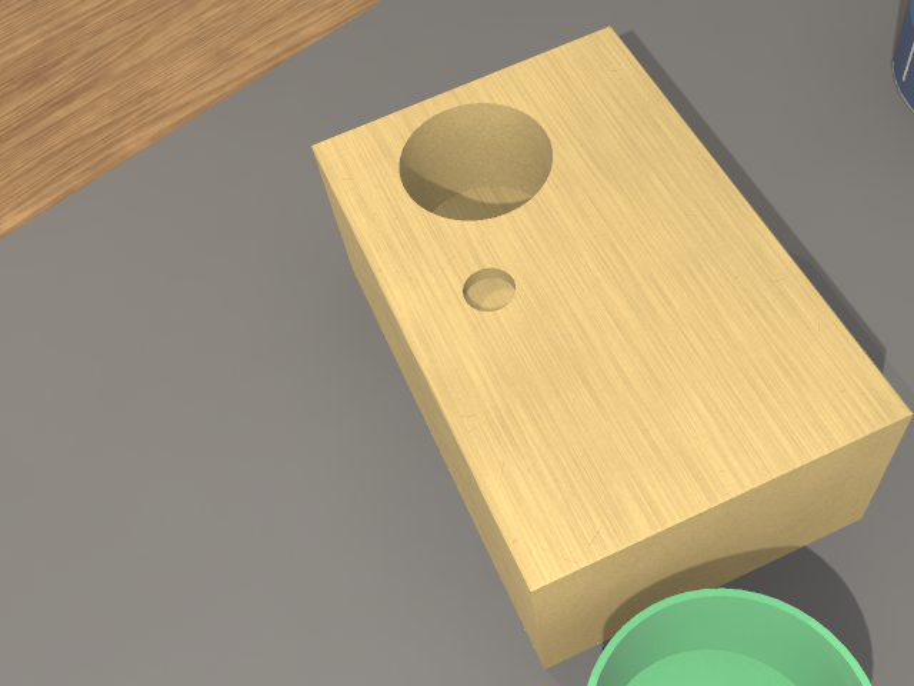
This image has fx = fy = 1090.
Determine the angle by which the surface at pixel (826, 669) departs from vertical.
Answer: 1°
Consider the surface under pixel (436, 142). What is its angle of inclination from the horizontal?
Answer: 90°
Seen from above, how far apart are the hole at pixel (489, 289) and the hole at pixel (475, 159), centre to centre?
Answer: 1.6 inches
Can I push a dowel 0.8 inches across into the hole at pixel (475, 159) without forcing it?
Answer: yes
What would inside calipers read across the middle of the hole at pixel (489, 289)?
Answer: 0.5 inches
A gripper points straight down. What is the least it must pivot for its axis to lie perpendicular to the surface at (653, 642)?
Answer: 87°
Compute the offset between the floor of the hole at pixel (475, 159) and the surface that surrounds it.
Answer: 1.3 inches
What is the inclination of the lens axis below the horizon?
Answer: 57°
